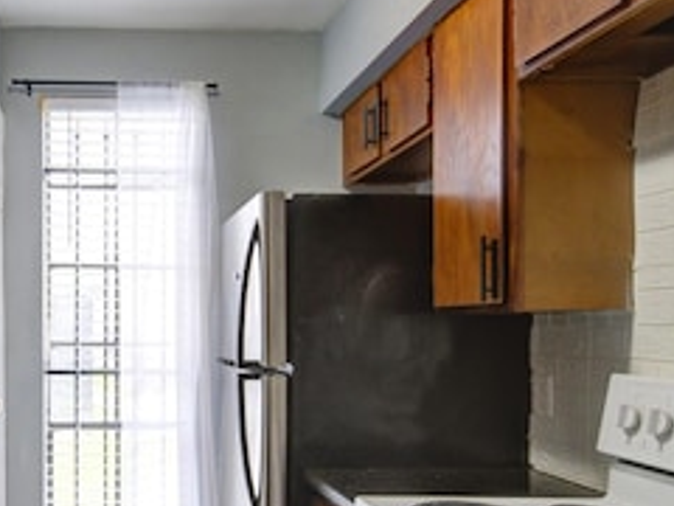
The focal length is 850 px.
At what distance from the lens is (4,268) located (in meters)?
3.02

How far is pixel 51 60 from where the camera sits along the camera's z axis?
314 centimetres

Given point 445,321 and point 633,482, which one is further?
point 445,321

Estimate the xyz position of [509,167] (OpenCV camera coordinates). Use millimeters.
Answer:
(358, -183, 2077)

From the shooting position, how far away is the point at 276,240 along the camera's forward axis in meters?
2.37

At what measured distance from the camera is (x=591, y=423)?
226 centimetres

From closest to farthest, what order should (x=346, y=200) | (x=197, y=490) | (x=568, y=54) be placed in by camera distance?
(x=568, y=54) → (x=346, y=200) → (x=197, y=490)

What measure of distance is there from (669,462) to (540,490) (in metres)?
0.36

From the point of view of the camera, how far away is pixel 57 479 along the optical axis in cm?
307

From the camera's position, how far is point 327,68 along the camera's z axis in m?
3.38

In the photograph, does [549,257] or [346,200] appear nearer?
[549,257]

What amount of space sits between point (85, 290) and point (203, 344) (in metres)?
0.51

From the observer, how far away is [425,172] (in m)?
3.22

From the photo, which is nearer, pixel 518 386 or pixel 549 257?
pixel 549 257

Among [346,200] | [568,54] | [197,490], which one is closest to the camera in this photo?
[568,54]

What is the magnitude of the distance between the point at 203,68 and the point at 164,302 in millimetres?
928

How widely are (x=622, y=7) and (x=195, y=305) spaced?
182cm

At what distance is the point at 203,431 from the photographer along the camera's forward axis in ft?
10.1

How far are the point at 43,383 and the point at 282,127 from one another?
1357 millimetres

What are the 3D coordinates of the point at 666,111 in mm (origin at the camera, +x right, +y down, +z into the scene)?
(675, -294, 2107)

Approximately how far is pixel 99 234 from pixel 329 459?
135 cm

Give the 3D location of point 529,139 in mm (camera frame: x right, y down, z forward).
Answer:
(401, -245, 2097)

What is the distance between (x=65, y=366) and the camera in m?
3.10
